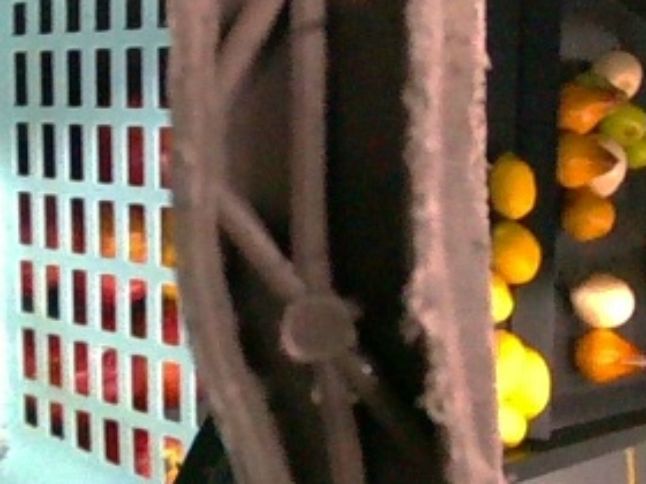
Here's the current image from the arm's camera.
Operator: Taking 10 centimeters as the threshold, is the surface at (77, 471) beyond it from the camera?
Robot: Yes.
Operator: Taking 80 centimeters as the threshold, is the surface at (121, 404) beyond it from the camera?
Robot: No.
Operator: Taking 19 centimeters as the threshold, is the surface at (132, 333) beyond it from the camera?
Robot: Yes.
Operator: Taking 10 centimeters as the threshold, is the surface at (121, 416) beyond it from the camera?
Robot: Yes.
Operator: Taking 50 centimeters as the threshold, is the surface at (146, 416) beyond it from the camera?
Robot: No.
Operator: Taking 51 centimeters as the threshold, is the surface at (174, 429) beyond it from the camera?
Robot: No.
